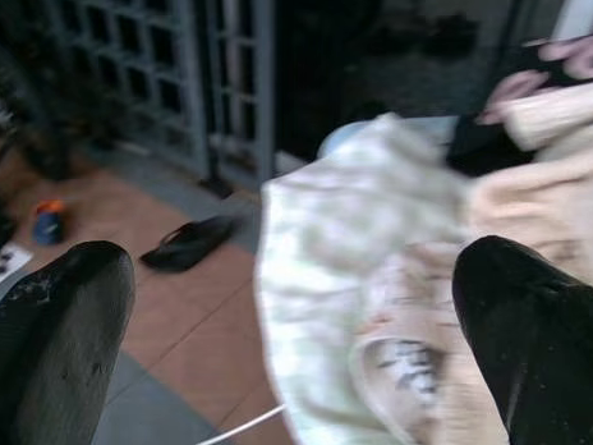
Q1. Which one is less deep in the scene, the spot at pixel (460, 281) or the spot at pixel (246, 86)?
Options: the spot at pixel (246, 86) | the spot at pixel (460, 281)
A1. the spot at pixel (460, 281)

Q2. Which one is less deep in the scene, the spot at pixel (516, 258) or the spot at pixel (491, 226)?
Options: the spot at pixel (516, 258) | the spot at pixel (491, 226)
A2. the spot at pixel (516, 258)

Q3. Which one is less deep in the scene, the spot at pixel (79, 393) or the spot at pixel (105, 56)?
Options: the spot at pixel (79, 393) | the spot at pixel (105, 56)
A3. the spot at pixel (79, 393)

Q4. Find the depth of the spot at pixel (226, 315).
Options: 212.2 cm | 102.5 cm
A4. 102.5 cm

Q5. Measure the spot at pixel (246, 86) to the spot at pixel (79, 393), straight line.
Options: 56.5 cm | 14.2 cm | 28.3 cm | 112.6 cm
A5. 112.6 cm

